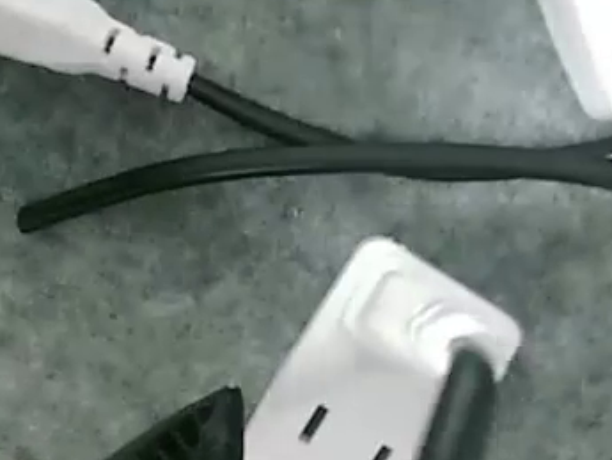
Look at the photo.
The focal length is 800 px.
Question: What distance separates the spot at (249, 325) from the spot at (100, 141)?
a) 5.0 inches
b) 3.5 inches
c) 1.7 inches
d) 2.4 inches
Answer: c

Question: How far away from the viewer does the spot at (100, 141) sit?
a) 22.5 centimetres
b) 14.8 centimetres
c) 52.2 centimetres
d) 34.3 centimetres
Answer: b

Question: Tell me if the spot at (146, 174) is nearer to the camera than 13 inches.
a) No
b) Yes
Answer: b

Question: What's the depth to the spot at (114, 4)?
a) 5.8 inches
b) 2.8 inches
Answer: a

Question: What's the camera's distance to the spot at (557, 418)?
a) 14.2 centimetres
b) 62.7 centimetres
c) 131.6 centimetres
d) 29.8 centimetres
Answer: a

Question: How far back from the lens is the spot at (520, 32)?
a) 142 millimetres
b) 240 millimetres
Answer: a

